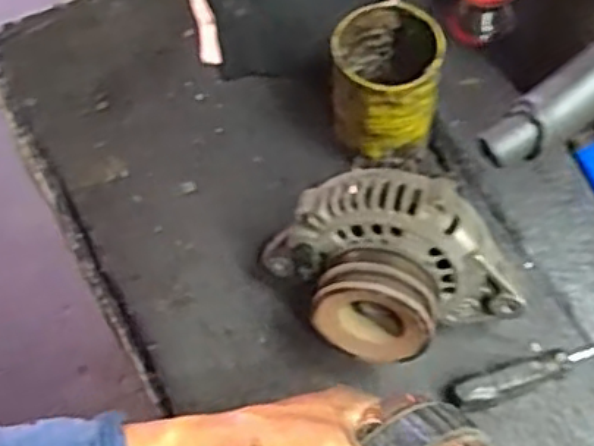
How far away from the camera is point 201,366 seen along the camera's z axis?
0.637 m

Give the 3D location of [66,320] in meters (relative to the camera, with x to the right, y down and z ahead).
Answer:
(-0.436, 0.186, 1.599)

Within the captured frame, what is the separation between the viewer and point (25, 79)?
2.420 feet

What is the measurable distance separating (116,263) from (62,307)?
3.262 feet

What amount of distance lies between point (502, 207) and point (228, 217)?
0.716 feet

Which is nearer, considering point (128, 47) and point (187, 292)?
point (187, 292)

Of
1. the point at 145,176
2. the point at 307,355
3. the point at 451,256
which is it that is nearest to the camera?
the point at 451,256

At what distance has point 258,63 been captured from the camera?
0.735 meters

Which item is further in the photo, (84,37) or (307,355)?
(84,37)

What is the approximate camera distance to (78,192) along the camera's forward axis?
2.288 ft

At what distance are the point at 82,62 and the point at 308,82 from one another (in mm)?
200

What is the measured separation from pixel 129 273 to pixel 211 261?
0.211 feet

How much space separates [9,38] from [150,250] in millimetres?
244

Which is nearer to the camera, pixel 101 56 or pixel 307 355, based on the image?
pixel 307 355

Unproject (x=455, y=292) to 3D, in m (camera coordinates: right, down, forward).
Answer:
(0.107, 0.047, 0.565)

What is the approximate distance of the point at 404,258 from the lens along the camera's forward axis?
54.0 centimetres

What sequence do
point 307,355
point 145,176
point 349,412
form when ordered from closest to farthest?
point 349,412
point 307,355
point 145,176

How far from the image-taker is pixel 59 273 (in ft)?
5.387

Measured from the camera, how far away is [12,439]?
41.4cm

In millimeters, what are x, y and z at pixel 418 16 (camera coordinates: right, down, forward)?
(88, -149, 615)

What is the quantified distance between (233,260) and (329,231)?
5.33 inches

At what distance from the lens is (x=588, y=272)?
0.629 metres

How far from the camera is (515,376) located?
57.9cm
